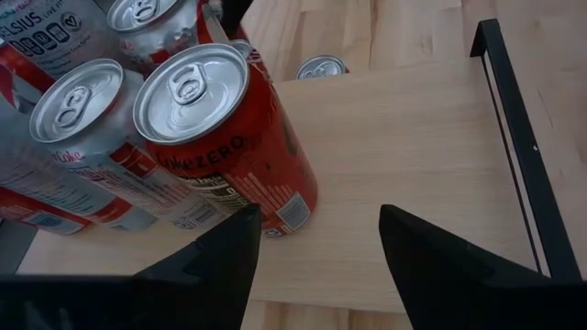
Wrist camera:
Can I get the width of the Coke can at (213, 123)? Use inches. 2.1 in
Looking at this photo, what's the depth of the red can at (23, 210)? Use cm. 21.4 cm
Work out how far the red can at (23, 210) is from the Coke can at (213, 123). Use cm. 20.3 cm
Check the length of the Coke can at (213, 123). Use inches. 4.8 in
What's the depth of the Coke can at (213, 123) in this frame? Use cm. 11.0 cm
